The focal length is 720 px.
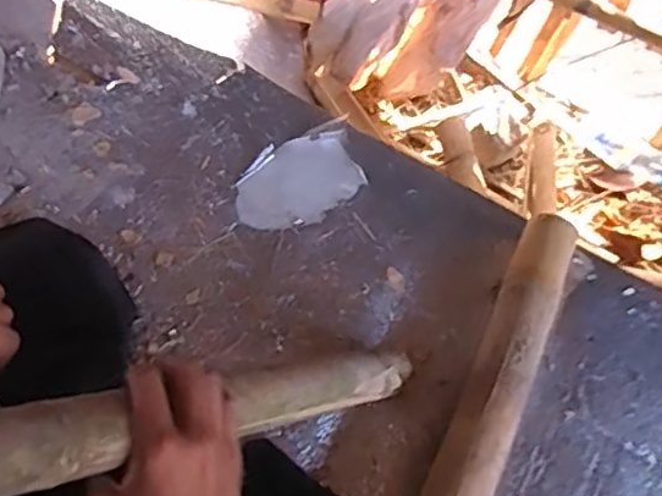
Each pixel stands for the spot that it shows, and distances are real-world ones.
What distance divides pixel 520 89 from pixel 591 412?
0.938 metres

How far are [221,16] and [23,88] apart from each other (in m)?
0.686

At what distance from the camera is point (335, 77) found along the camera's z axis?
149.6 centimetres

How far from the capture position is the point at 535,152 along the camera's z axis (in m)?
1.384

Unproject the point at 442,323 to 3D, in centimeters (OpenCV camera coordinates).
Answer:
(11.7, 7.7, 81.6)

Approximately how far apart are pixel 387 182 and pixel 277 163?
135mm

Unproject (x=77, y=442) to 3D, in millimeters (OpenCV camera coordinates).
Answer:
(-161, 122, 458)

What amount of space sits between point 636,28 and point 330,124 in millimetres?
684

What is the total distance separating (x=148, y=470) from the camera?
0.481 m

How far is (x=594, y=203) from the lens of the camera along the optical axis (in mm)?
1464

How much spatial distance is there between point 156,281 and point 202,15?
33.96 inches

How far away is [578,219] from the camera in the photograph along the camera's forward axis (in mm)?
1442

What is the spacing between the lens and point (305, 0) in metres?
1.408

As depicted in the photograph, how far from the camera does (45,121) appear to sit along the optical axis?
85.1 cm

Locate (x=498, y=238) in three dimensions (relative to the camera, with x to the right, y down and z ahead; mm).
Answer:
(190, -15, 869)

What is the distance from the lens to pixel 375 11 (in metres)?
1.330

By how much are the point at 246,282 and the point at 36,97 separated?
0.363 metres

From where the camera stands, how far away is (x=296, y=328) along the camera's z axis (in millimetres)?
787
